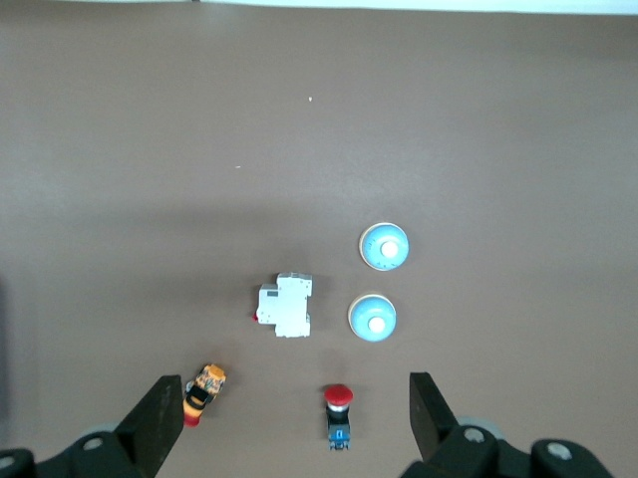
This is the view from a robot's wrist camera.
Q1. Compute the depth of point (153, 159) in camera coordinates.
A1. 19.5 in

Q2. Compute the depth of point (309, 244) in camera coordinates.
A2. 20.4 in

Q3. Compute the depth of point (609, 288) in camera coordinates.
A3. 21.4 in

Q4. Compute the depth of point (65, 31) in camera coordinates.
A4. 18.7 in

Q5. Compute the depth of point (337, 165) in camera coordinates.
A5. 20.0 in

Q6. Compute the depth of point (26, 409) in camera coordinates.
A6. 20.6 in

